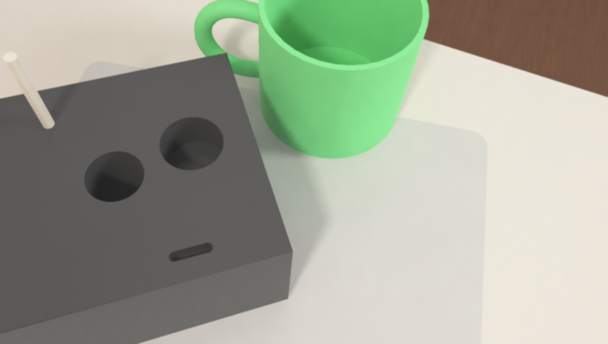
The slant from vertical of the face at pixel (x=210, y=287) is 0°.
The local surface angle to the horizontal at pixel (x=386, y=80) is 90°.
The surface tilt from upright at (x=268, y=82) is 0°.
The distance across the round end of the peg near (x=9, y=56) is 0.2 inches.
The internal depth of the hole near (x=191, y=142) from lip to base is 0.8 inches.
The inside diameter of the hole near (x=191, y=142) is 1.1 inches.
